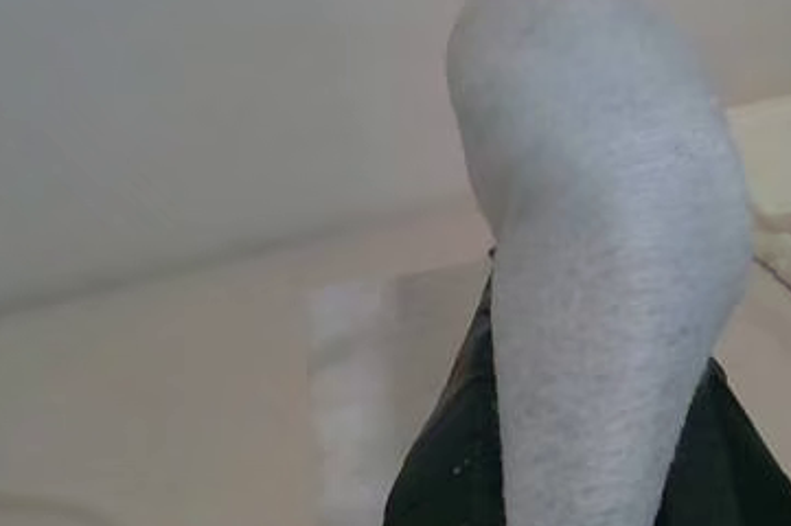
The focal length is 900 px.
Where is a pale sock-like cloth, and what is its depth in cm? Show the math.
Position in the image: (592, 132)
Endpoints: (494, 322), (740, 296)
Span in the image = √((740 − 494)² + (322 − 296)²) = 247 px
Actual span ≈ 1.9 cm
Depth = focal length × actual span ÷ span in the image = 900 × 1.9 ÷ 247 = 6.9 cm
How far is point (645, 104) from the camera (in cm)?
7.4
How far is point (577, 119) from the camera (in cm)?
7.6
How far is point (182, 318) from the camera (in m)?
0.838
